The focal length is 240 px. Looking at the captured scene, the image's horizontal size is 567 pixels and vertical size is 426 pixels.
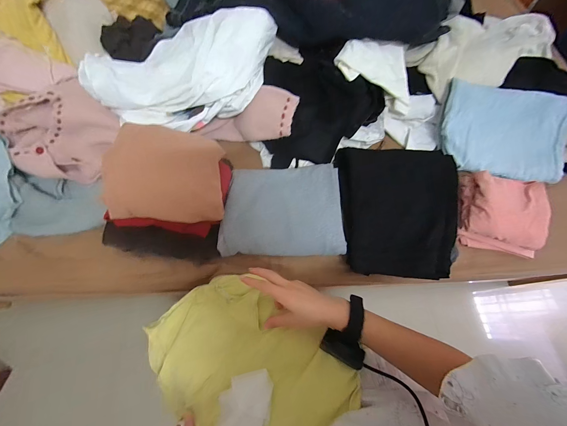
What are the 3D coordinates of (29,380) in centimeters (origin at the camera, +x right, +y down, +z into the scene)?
(-120.5, 79.4, 115.1)

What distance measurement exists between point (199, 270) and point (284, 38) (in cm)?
65.6

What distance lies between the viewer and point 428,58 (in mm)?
669

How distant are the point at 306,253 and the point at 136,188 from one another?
348 millimetres

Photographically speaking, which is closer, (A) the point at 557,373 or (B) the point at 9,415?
(A) the point at 557,373

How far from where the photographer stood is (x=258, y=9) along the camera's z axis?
56.1 cm

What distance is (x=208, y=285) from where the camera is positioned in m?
0.495

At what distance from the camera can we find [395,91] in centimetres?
65.4

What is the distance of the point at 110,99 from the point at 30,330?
133.5cm

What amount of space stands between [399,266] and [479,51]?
2.191ft

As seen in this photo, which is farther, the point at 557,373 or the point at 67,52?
the point at 557,373

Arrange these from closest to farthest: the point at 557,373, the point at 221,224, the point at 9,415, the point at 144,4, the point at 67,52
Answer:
the point at 221,224, the point at 67,52, the point at 144,4, the point at 557,373, the point at 9,415

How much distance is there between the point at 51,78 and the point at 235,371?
803mm

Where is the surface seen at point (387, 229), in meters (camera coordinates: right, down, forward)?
(0.226, 0.036, 0.525)

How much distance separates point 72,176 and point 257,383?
634 mm

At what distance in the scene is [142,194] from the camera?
432mm

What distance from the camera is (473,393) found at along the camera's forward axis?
24.2 cm

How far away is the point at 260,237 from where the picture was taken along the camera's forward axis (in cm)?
52.1

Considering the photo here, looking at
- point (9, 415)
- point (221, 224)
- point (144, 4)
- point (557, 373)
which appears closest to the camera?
point (221, 224)

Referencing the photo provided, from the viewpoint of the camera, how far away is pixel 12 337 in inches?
45.77

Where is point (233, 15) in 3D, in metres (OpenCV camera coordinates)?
(-0.112, -0.444, 0.547)

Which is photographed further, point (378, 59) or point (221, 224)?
point (378, 59)

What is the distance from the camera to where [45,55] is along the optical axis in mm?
603
